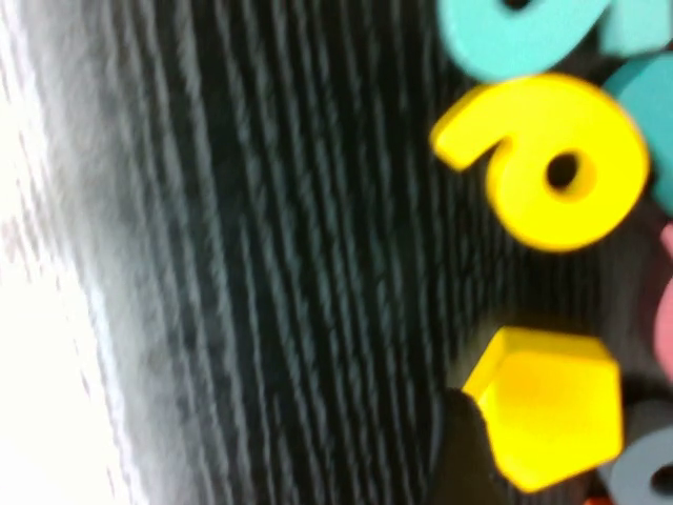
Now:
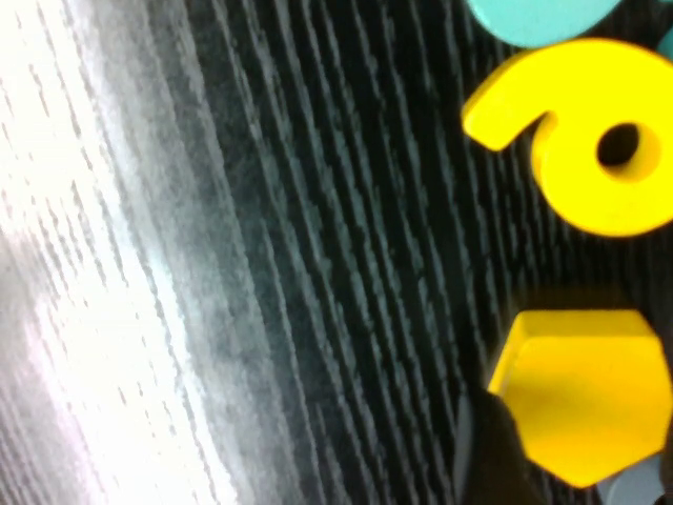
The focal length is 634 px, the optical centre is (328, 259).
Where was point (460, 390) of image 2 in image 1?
[406, 388]
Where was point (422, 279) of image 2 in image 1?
[382, 281]
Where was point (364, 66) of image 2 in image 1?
[349, 83]
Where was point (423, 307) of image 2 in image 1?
[379, 308]
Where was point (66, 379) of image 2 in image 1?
[23, 363]
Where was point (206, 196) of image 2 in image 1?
[190, 191]
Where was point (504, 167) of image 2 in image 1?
[461, 186]
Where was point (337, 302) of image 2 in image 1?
[302, 299]
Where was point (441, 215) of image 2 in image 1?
[404, 223]
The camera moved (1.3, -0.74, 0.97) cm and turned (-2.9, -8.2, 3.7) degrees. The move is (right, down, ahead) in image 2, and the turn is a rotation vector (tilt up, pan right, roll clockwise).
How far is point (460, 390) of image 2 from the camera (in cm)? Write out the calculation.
In image 1: (406, 388)
Lens distortion: small
Corrected for the turn = (406, 388) rotated by (2.9, 8.2, -3.7) degrees = (507, 350)
Disparity in x = 507 − 460 = 47 px
Pixels from centre = 507 − 328 = 179 px
Depth = (focal length × move right − pixels from centre × move ahead) ÷ disparity = (634 × 1.3 − 179 × 0.97) ÷ 47 = (824.2 − 173.63) ÷ 47 = 650.57 ÷ 47 = 13.8 cm
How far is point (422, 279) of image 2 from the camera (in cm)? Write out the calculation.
In image 1: (382, 281)
Lens distortion: small
Corrected for the turn = (382, 281) rotated by (2.9, 8.2, -3.7) degrees = (475, 242)
Disparity in x = 475 − 422 = 53 px
Pixels from centre = 475 − 328 = 147 px
Depth = (focal length × move right − pixels from centre × move ahead) ÷ disparity = (634 × 1.3 − 147 × 0.97) ÷ 53 = (824.2 − 142.59) ÷ 53 = 681.61 ÷ 53 = 12.9 cm
